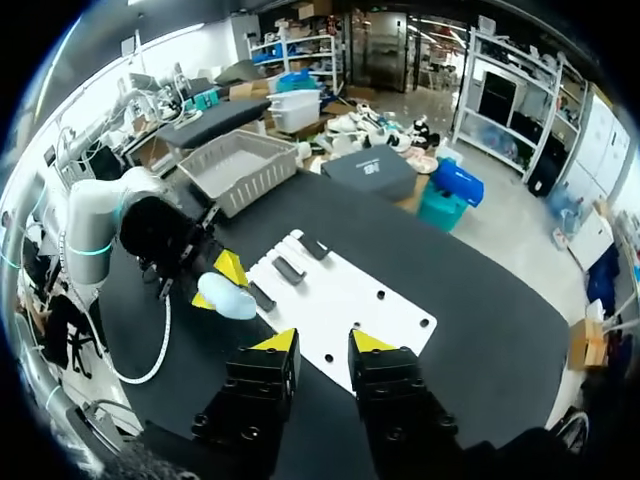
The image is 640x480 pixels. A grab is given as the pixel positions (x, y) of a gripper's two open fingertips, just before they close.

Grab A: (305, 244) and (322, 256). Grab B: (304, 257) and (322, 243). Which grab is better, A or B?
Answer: B

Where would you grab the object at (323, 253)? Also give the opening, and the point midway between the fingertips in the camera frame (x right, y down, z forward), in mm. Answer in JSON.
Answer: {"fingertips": [[306, 259], [321, 242]], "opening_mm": 41, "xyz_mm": [-18, 0, 358]}

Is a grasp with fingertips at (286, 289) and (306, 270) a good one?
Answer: Yes

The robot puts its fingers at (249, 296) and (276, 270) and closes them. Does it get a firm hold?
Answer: No

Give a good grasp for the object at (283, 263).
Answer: [[281, 285], [299, 267]]

